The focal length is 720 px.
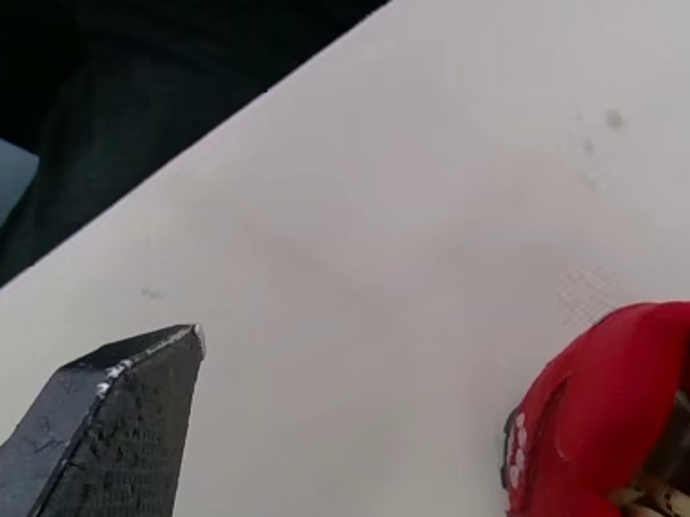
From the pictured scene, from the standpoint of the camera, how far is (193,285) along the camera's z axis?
19.6 centimetres

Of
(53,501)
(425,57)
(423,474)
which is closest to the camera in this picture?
(53,501)

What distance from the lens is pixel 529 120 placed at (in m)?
0.217

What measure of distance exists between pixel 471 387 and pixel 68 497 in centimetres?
13.1

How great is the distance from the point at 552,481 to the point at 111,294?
126 millimetres

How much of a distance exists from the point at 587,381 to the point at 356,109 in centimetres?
12.3

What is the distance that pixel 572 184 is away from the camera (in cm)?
20.8

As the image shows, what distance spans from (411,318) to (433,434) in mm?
32

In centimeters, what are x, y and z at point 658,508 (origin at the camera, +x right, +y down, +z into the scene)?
(5.9, 4.8, 12.9)

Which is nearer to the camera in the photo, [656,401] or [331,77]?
[656,401]

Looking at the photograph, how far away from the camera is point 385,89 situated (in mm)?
222

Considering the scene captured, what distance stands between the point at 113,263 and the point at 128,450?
134 millimetres

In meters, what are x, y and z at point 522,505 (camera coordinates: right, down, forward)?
(0.036, 0.051, 0.141)

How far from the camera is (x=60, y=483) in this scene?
6.2cm

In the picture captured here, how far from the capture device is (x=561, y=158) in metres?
0.211

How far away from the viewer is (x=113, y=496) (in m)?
0.071

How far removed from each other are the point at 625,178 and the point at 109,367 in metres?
0.174

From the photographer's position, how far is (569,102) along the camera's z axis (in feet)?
0.722

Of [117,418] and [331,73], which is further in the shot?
[331,73]

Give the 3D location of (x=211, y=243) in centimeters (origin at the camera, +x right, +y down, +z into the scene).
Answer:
(-3.8, -0.4, 20.2)

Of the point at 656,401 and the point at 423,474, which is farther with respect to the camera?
the point at 423,474

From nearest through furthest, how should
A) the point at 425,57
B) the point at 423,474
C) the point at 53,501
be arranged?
1. the point at 53,501
2. the point at 423,474
3. the point at 425,57

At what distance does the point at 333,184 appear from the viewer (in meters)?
0.210
